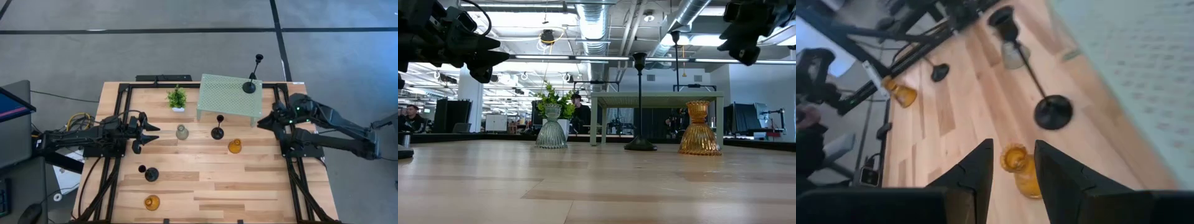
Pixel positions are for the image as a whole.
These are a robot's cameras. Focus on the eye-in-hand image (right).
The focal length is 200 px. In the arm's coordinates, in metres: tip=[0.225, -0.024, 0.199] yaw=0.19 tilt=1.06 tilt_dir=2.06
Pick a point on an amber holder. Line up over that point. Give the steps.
Amber holder: at (1020, 168)
Going straight down, the gripper lands at: (1079, 213)
Offset right in the image: about -0.048 m
Offset up in the image: about 0.042 m
Image right, in the arm's axes = (cos(yaw), sin(yaw)) = (cos(0.19), sin(0.19)) = (0.982, 0.189)
Image up, in the arm's axes = (-sin(yaw), cos(yaw)) = (-0.189, 0.982)
Move = offset right * image right + offset up * image up = -0.048 * (0.982, 0.189) + 0.042 * (-0.189, 0.982) = (-0.055, 0.032) m
New position = tip + move = (0.225, -0.024) + (-0.055, 0.032) = (0.170, 0.008) m
Distance to move = sqrt((-0.055)^2 + 0.032^2) = 0.064 m
Lined up before the move (within 0.02 m)? 0.064 >= 0.02, so no
